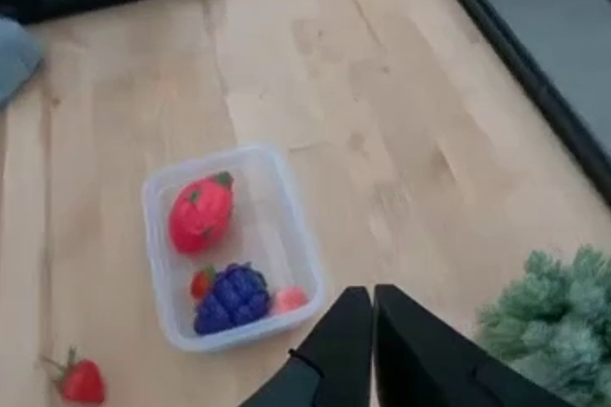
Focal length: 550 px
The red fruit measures 5 centimeters across.
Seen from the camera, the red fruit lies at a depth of 45 centimeters.
